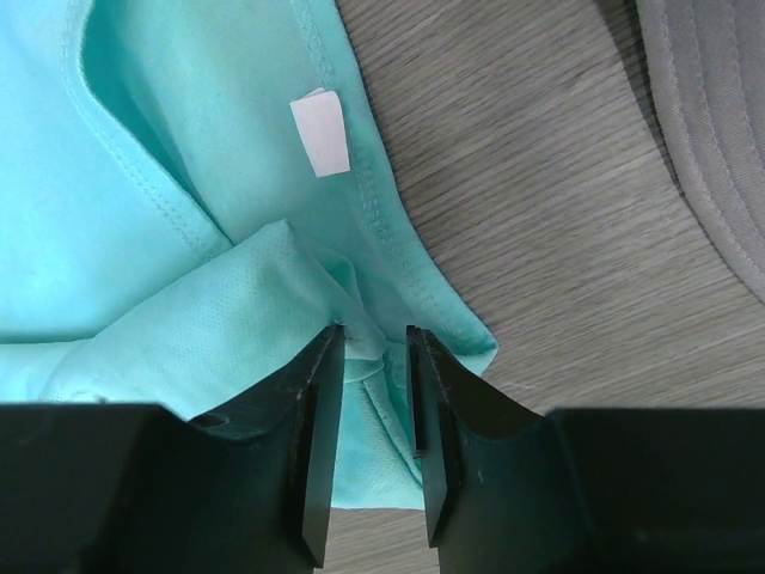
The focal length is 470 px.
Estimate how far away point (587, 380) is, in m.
0.171
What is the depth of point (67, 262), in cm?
19.0
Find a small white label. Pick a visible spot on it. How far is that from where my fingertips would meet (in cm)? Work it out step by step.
Where the fingertips would meet: at (375, 343), depth ≈ 14.9 cm
Small white label: at (317, 113), depth ≈ 14.7 cm
Ahead = object depth − fingertip depth = 14.7 − 14.9 = -0.2 cm
Right of the fingertips ≈ -1.8 cm
Down from the fingertips ≈ -7.3 cm
Total distance = √(ahead² + right² + down²) = √((-0.2)² + (-1.8)² + (-7.3)²) = 7.5 cm
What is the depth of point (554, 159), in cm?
14.7
